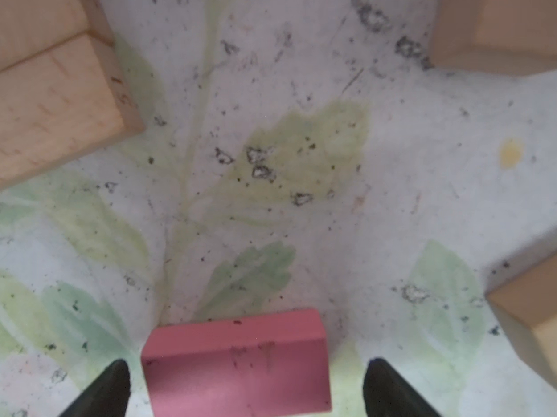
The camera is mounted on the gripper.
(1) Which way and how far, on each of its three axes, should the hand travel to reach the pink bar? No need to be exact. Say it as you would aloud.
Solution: Three millimetres to the left / one millimetre up / two millimetres forward.
